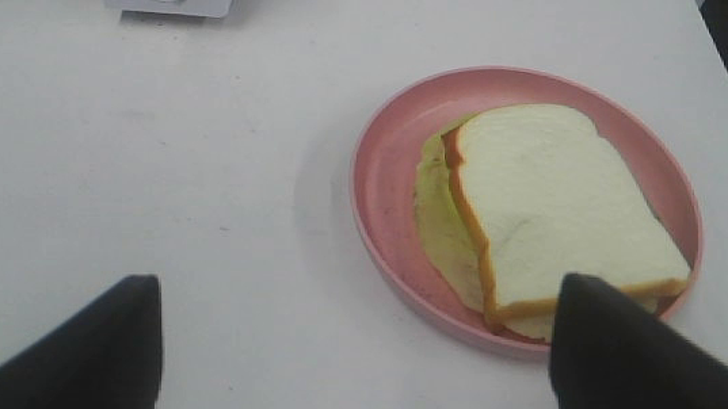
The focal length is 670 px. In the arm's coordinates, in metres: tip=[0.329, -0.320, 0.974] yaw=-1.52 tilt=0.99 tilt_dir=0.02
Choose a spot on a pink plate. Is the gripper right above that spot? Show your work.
Pink plate: pixel (388, 127)
Where the gripper would land: below the image
Error right in the image ≈ 0.039 m
Error up in the image ≈ 0.229 m
Image right, in the arm's axes = (cos(yaw), sin(yaw)) = (cos(-1.52), sin(-1.52)) = (0.051, -0.999)
Image up, in the arm's axes = (-sin(yaw), cos(yaw)) = (0.999, 0.051)
Move = error right × image right + error up × image up = 0.039 × (0.051, -0.999) + 0.229 × (0.999, 0.051) = (0.231, -0.027) m
Goal = tip + move = (0.329, -0.320) + (0.231, -0.027) = (0.560, -0.347) m
Distance to move = √(0.231² + (-0.027)²) = 0.233 m
Lined up (within 0.02 m)? 0.233 ≥ 0.02, so no
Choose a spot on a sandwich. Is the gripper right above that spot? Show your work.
Sandwich: pixel (545, 221)
Where the gripper would land: below the image
Error right in the image ≈ 0.117 m
Error up in the image ≈ 0.136 m
Image right, in the arm's axes = (cos(yaw), sin(yaw)) = (cos(-1.52), sin(-1.52)) = (0.051, -0.999)
Image up, in the arm's axes = (-sin(yaw), cos(yaw)) = (0.999, 0.051)
Move = error right × image right + error up × image up = 0.117 × (0.051, -0.999) + 0.136 × (0.999, 0.051) = (0.142, -0.110) m
Goal = tip + move = (0.329, -0.320) + (0.142, -0.110) = (0.471, -0.430) m
Distance to move = √(0.142² + (-0.110)²) = 0.180 m
Lined up (within 0.02 m)? 0.180 ≥ 0.02, so no
